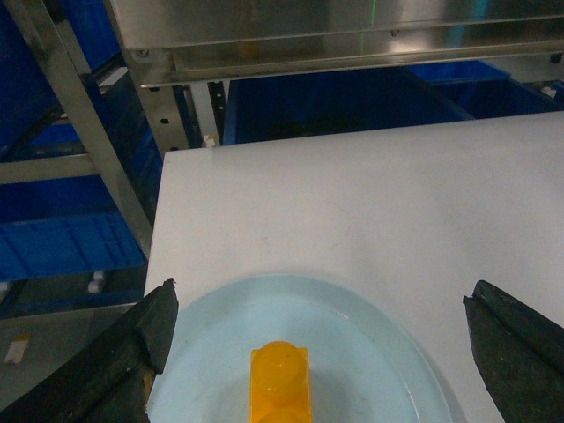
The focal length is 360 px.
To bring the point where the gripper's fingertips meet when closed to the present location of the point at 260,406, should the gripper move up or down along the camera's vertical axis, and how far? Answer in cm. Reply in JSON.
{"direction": "down", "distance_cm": 6.5}

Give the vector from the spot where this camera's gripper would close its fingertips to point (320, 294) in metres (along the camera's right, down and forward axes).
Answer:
(0.013, 0.030, 0.148)

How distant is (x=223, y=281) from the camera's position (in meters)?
0.268

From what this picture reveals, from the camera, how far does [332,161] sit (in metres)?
0.361

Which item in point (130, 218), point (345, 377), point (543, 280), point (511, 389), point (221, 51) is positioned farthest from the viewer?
point (130, 218)

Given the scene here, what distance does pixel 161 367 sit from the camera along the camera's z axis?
0.090m

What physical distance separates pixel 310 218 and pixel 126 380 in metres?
0.243

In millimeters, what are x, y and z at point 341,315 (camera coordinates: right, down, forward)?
(35, 66, 241)

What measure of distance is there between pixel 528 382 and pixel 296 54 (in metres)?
0.314

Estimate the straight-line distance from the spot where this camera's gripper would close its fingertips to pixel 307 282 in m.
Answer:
0.151

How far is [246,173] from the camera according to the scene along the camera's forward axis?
1.161ft

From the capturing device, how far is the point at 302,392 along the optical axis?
0.566 ft

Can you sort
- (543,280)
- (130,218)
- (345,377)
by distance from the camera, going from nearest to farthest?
(345,377), (543,280), (130,218)

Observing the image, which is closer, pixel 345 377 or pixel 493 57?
pixel 345 377

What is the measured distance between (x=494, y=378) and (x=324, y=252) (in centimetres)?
19.6

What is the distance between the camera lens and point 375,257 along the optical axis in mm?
280

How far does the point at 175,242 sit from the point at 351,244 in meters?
0.145

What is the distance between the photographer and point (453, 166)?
0.352m

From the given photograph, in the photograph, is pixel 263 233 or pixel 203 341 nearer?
pixel 203 341

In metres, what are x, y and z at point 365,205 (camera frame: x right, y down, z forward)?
(0.068, -0.012, 0.319)

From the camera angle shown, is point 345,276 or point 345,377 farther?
point 345,276

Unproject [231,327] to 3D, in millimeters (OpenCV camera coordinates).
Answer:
(-39, 73, 239)

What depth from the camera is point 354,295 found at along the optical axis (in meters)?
0.240

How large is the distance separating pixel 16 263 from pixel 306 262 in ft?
2.637

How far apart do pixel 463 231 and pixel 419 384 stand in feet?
0.468

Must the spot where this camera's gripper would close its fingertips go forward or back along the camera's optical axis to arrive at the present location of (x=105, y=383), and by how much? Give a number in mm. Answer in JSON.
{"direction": "back", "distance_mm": 32}

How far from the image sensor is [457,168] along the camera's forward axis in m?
0.350
